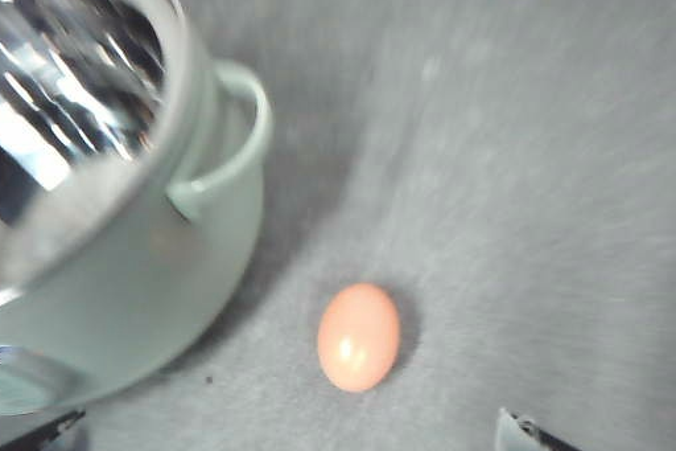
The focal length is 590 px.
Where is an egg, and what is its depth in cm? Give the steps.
Pixel: (358, 337)
Edges: (359, 283), (359, 392)
Size in the image = 392 - 283 = 109 px
Actual size ≈ 5.7 cm
Depth = focal length * actual size / size in the image = 590 * 5.7 / 109 = 30.9 cm
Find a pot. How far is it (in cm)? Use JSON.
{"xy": [45, 195], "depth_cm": 40.0}
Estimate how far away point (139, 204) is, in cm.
25.0
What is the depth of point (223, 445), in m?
0.333
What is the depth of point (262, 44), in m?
0.441
